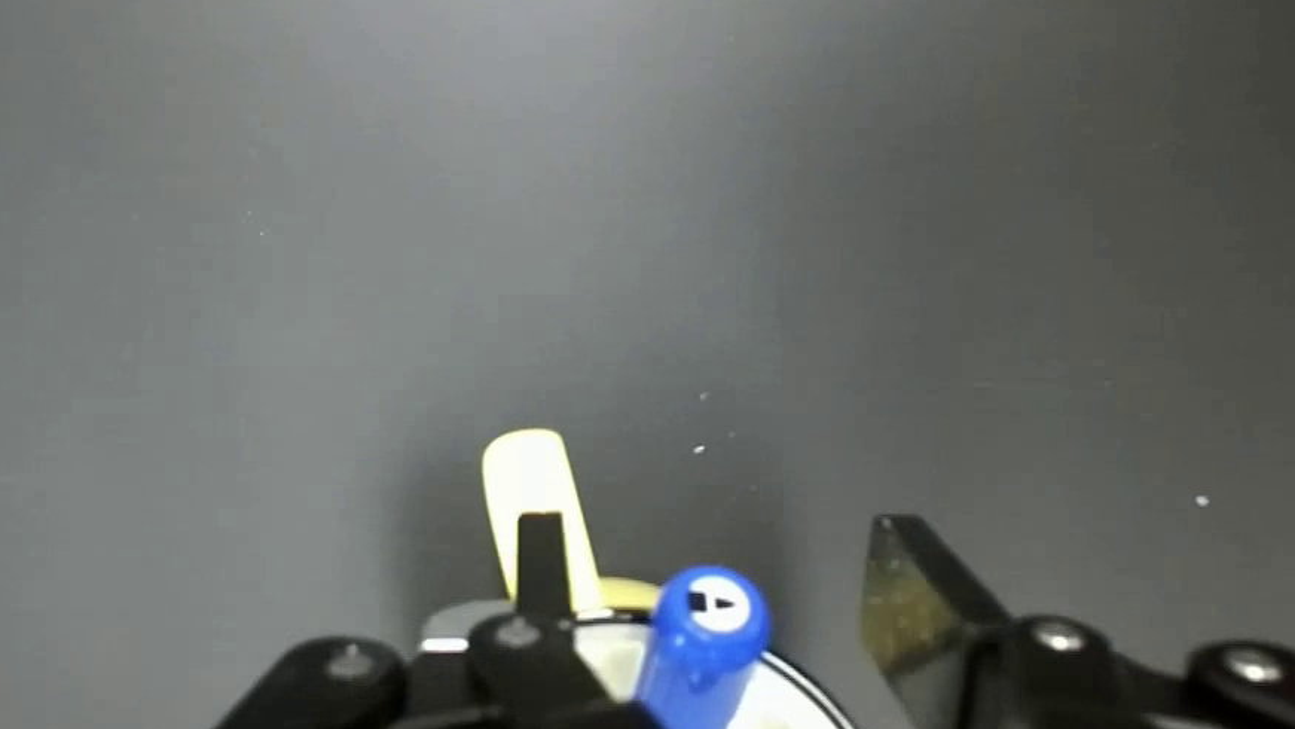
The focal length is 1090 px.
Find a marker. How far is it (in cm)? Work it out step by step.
Position in the image: (709, 633)
Edges: (650, 638), (746, 683)
Size in pixels = √((746 − 650)² + (683 − 638)²) = 106 px
Actual size ≈ 1.5 cm
Distance = focal length × actual size / size in pixels = 1090 × 1.5 / 106 = 15.4 cm
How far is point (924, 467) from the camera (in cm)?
26.5
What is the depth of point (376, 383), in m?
0.268
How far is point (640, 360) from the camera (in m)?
0.266
